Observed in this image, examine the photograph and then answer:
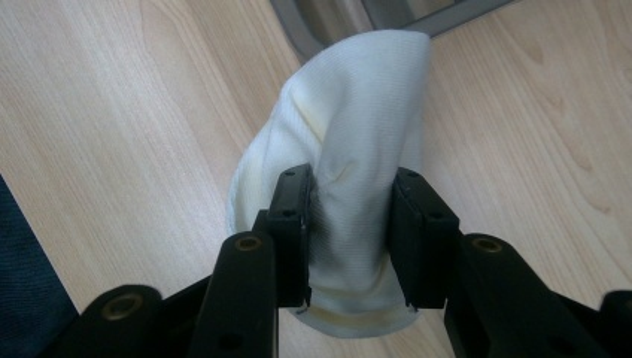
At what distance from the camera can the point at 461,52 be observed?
0.722 feet

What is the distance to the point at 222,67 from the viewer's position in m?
0.207

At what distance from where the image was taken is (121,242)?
20.4 centimetres

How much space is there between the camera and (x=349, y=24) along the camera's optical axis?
8.37 inches

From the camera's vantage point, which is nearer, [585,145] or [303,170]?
[303,170]

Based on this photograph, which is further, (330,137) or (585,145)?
(585,145)

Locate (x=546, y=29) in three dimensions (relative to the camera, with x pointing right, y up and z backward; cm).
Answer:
(16.1, 10.5, -22.5)

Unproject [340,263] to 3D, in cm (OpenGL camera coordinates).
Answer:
(0.7, -2.5, -9.4)

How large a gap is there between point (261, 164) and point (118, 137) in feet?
0.411

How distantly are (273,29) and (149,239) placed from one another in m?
0.157

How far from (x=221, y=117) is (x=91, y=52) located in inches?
3.46

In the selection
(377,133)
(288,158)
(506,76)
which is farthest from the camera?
(506,76)

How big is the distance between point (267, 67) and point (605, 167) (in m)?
0.251

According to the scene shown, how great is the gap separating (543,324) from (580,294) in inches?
9.98

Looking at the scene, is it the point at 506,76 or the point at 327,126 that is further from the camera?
the point at 506,76

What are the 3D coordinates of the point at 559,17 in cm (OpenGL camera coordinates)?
(17.1, 11.3, -22.5)

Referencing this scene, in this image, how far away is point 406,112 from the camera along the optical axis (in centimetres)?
9.4

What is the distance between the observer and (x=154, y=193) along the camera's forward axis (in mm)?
205

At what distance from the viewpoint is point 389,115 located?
91 mm

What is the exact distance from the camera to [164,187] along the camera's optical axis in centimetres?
20.6

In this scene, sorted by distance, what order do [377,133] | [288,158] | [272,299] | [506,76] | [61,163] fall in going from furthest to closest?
[506,76], [61,163], [288,158], [377,133], [272,299]

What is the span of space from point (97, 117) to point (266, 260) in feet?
0.635

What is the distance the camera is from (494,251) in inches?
2.66
